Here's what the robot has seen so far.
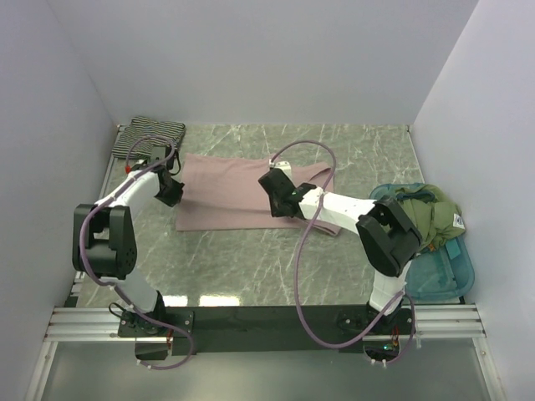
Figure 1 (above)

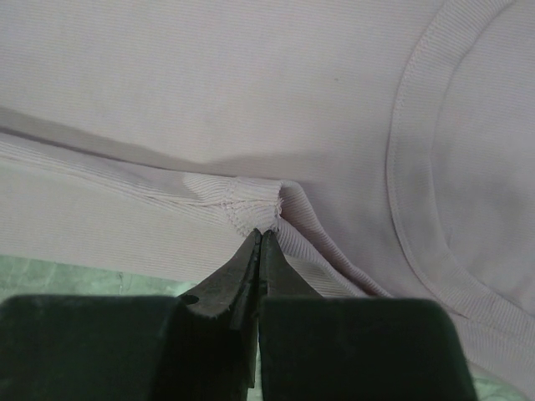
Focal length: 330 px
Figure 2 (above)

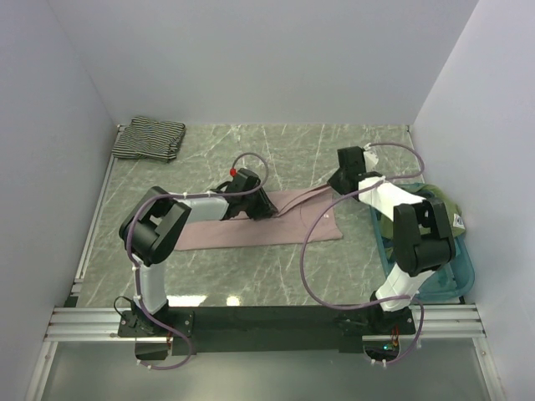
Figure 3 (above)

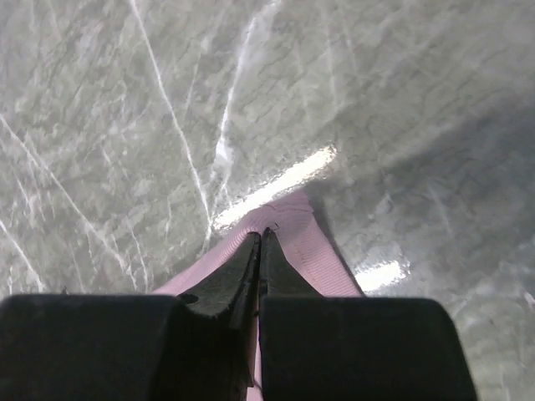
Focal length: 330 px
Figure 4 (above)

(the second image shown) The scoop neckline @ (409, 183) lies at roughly 7 inches from the camera.
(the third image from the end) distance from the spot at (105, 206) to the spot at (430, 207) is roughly 7 inches
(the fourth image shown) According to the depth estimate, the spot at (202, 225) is 9 inches from the camera.
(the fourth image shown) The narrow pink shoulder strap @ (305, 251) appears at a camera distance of 8 inches.
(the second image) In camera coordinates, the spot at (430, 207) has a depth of 7 inches.
